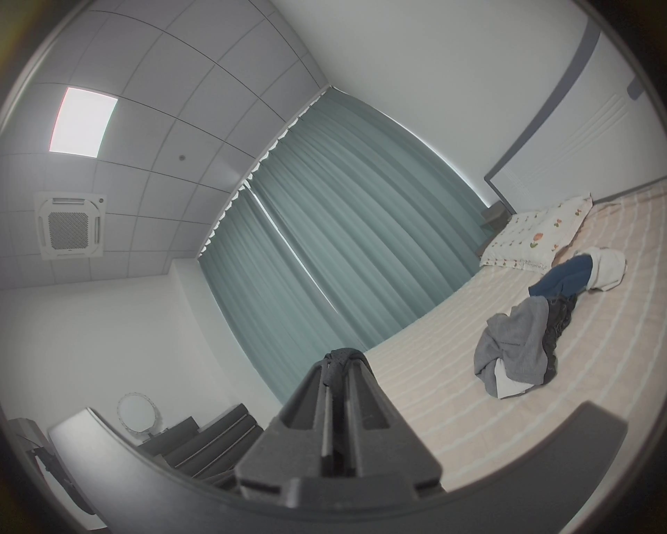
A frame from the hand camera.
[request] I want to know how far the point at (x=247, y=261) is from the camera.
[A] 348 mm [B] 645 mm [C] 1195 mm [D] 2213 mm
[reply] D
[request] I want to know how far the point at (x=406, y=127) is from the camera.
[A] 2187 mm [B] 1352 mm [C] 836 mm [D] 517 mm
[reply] B
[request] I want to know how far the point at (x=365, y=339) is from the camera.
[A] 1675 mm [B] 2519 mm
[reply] A
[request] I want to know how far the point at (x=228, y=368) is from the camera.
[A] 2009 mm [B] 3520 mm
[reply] A
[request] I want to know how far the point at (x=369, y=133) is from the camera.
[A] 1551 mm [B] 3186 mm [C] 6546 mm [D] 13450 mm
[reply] A
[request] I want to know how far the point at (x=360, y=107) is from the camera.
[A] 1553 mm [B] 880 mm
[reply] A
